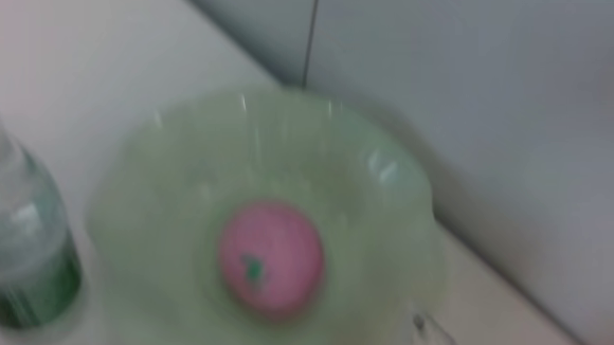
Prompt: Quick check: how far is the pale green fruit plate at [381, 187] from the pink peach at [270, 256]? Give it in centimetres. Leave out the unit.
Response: 9.8

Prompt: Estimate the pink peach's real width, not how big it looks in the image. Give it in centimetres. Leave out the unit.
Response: 6.7

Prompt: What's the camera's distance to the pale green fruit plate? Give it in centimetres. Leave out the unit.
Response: 43.2

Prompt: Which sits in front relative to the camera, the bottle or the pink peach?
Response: bottle

